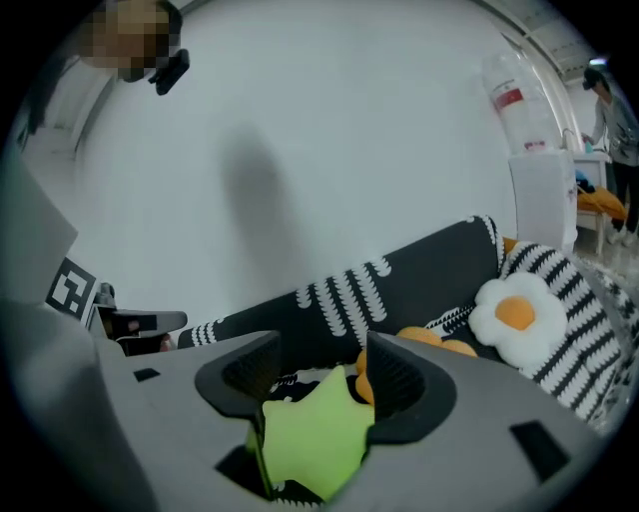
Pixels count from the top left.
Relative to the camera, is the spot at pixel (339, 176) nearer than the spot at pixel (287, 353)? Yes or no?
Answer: Yes
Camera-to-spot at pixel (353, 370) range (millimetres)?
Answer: 426 millimeters
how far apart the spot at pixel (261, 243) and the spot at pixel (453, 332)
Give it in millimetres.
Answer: 704 millimeters
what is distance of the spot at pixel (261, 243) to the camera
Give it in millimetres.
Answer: 479 millimeters
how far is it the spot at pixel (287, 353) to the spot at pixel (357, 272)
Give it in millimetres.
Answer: 385 millimeters
